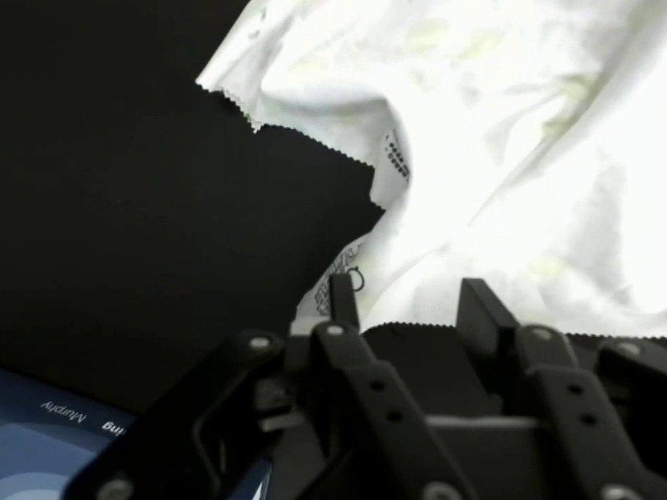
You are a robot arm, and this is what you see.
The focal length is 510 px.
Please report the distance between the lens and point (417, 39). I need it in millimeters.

205 millimeters.

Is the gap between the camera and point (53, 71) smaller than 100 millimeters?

No.

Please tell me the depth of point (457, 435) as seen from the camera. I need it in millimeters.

93 millimeters.

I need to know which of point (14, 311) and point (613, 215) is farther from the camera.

Point (14, 311).

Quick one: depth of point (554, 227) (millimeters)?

204 millimeters.

